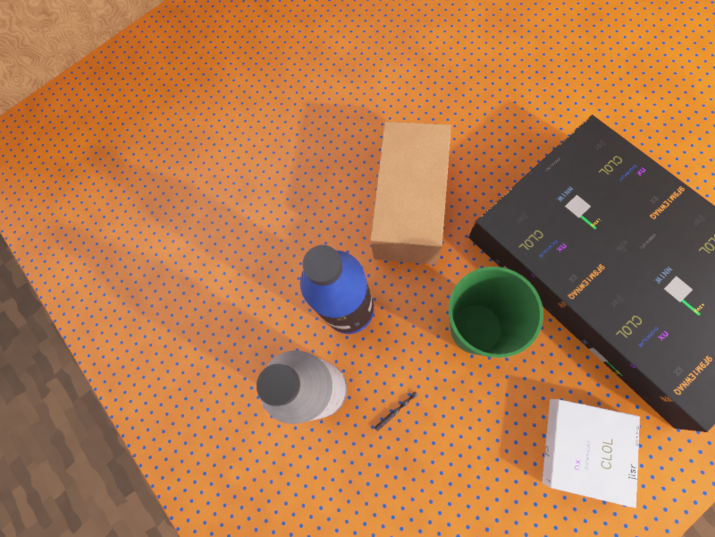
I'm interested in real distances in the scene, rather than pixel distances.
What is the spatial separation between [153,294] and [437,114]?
43.0 cm

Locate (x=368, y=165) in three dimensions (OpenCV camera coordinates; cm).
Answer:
(1.4, -13.3, 57.0)

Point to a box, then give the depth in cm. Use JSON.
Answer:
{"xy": [411, 192], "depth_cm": 48.1}

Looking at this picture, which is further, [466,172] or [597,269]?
[466,172]

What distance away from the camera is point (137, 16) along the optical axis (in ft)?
2.215

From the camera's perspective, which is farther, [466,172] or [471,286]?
[466,172]

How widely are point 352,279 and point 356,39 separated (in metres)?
0.419

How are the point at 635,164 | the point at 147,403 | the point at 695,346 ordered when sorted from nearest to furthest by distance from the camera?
1. the point at 695,346
2. the point at 635,164
3. the point at 147,403

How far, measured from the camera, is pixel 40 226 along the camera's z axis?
1.943ft

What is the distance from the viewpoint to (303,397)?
0.346m

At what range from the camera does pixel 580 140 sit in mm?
494

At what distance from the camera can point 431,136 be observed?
0.497 metres

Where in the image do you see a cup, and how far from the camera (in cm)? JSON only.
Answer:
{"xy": [494, 312], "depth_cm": 49.6}

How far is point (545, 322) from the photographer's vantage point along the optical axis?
1.620ft

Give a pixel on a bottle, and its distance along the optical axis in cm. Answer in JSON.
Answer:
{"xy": [302, 387], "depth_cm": 34.4}

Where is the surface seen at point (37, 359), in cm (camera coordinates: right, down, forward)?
(-95.0, 26.9, 131.0)

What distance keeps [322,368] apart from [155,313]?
27.6cm

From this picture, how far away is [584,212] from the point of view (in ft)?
1.544

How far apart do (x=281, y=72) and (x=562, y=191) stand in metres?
0.409

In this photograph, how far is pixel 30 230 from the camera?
1.943ft
